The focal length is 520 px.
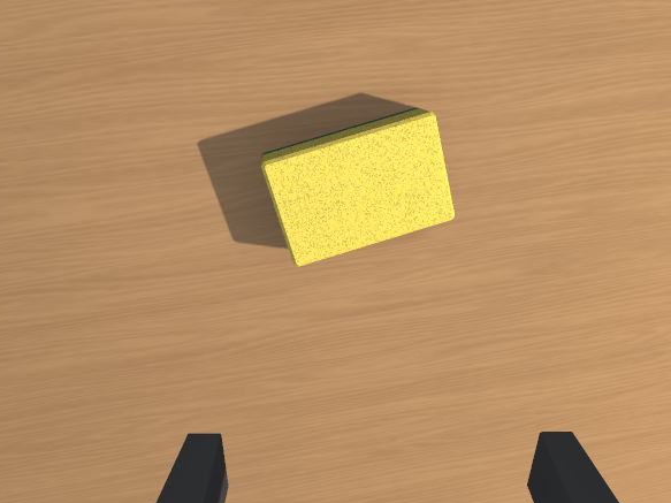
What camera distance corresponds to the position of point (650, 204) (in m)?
0.39

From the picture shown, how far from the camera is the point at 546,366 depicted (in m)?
0.43

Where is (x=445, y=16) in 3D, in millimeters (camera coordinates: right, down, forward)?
(68, -145, 321)

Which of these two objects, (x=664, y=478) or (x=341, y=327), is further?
(x=664, y=478)

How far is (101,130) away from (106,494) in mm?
283

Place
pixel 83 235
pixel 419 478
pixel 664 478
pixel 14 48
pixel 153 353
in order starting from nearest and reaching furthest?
pixel 14 48 → pixel 83 235 → pixel 153 353 → pixel 419 478 → pixel 664 478

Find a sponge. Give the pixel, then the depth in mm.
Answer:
(359,185), 318 mm

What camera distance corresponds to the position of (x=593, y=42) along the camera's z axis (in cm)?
33.9

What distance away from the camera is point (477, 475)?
1.502 ft

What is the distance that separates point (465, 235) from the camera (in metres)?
0.38

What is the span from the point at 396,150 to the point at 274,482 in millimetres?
290

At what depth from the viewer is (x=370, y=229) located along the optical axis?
32.9cm

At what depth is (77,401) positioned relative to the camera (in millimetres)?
380

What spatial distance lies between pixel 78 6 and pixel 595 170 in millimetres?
348

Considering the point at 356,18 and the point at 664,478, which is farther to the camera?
the point at 664,478

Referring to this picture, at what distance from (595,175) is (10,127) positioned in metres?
0.38

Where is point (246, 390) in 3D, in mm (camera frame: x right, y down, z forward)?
(-67, 105, 396)

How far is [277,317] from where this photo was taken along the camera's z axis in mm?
378
